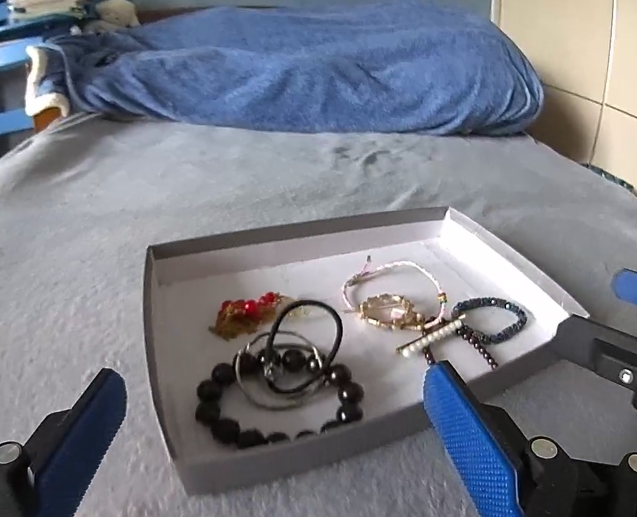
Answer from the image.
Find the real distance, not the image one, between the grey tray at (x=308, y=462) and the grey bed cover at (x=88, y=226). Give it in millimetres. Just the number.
347
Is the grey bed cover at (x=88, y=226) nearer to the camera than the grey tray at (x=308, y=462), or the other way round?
grey tray
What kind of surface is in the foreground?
A soft grey fabric surface
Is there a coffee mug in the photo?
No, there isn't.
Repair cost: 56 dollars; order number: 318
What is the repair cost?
The repair cost is 56 dollars.
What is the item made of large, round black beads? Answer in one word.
Bracelet
